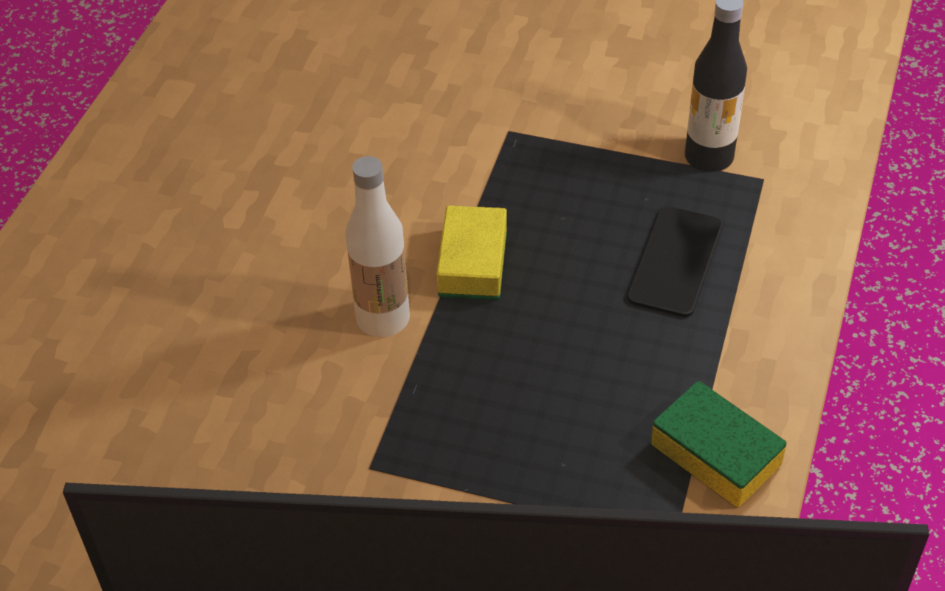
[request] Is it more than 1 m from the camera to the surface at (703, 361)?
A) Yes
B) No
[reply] A) Yes
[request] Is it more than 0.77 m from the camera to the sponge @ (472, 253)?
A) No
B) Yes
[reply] B) Yes
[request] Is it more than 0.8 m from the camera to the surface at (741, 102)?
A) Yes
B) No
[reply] A) Yes
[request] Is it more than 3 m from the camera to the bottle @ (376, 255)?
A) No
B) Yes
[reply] A) No
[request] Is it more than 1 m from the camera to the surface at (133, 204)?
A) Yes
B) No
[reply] A) Yes
